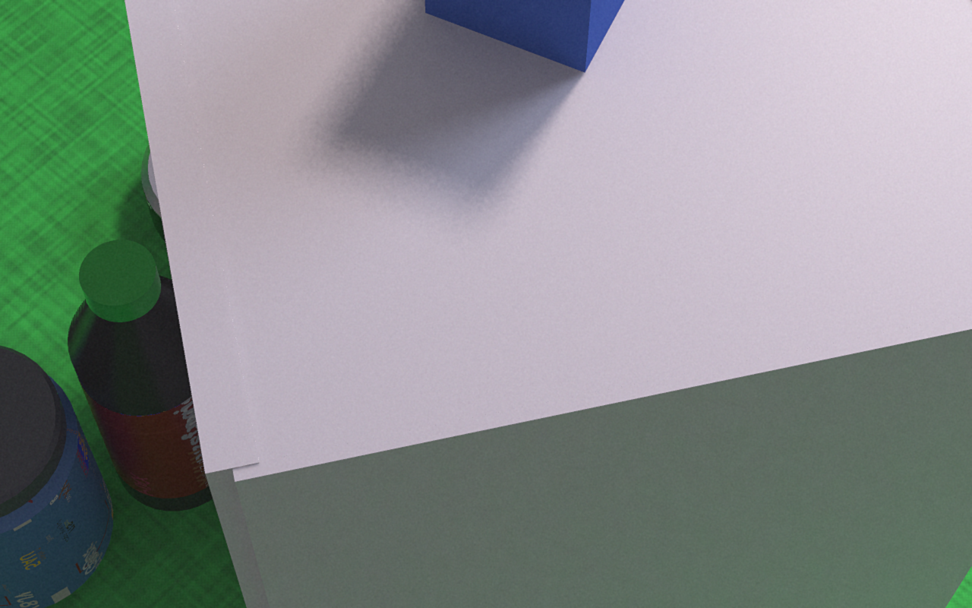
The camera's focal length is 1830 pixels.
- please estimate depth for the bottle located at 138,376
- roughly 73.8 cm
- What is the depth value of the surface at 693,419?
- roughly 47.4 cm
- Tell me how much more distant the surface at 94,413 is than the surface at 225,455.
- roughly 33.3 cm
